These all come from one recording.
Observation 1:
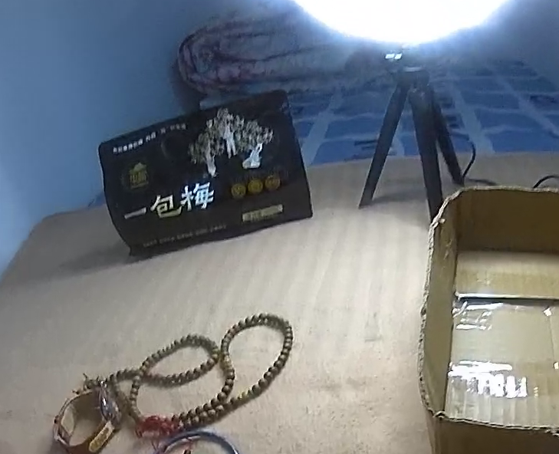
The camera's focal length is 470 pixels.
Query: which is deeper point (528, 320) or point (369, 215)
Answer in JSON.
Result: {"answer": "point (369, 215)"}
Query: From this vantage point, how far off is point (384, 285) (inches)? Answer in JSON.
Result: {"answer_in": 16.2}
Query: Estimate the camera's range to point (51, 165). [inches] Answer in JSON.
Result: {"answer_in": 33.5}
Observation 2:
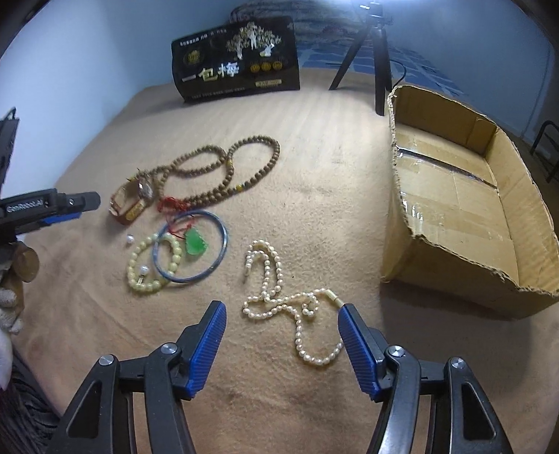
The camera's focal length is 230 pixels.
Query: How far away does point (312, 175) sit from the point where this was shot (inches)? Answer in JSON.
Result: {"answer_in": 8.7}
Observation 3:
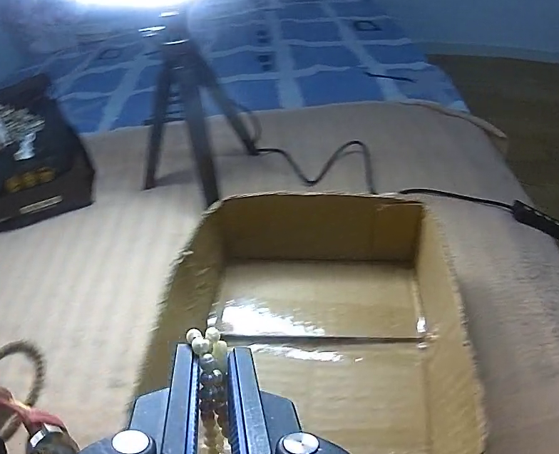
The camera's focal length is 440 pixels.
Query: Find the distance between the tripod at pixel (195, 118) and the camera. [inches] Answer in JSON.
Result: {"answer_in": 15.0}
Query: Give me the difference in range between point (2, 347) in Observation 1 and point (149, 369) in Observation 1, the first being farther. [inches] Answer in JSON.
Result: {"answer_in": 4.3}
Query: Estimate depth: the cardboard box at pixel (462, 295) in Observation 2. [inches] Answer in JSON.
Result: {"answer_in": 4.4}
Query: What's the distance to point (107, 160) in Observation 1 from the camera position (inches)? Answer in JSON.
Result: {"answer_in": 22.0}
